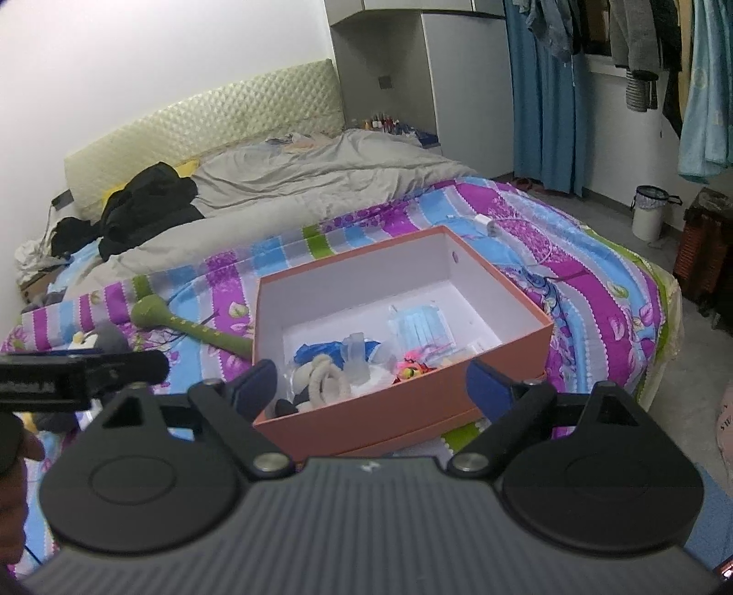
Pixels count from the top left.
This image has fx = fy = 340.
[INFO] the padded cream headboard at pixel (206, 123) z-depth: 1696mm.
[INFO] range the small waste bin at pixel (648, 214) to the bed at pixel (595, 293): 1557mm.
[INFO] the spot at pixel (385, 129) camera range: 2040mm.
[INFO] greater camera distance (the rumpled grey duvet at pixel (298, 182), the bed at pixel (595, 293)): The rumpled grey duvet.
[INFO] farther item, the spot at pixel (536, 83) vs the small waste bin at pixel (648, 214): The spot at pixel (536, 83).
